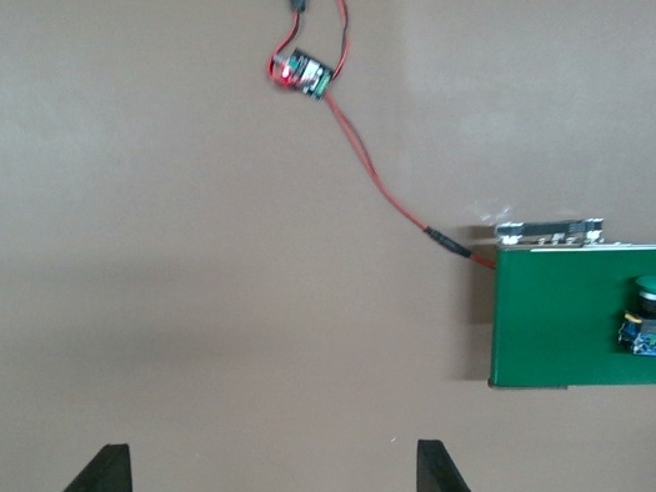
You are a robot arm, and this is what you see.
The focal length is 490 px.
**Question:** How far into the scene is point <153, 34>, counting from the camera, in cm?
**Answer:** ~52.8 centimetres.

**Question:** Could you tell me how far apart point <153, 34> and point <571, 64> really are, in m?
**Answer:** ~0.455 metres.

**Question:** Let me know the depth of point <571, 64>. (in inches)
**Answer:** ~21.4 inches.

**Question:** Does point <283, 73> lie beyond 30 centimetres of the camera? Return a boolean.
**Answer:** True

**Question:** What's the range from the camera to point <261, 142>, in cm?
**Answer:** ~54.7 centimetres.

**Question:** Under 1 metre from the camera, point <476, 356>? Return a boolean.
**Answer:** True

